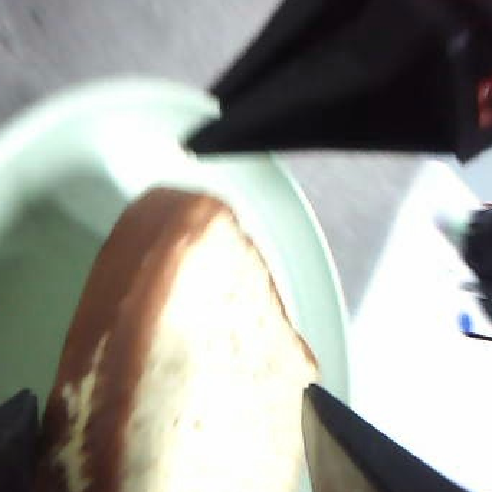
Relative to where the gripper currently aims, the slice lies 1 millimeter left and 7 millimeters down.
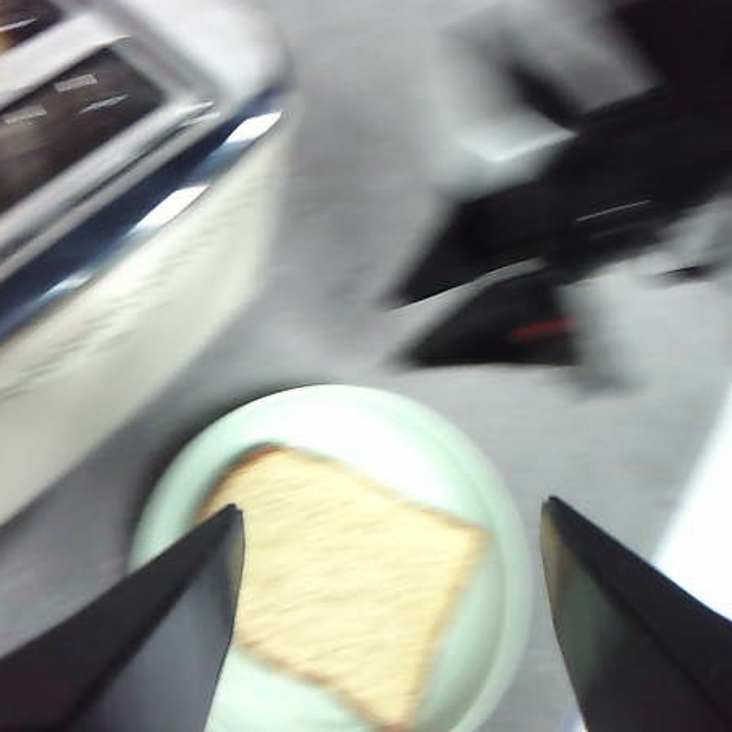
Relative to where the gripper currently aims, the toaster lies 113 millimeters left and 18 millimeters up.
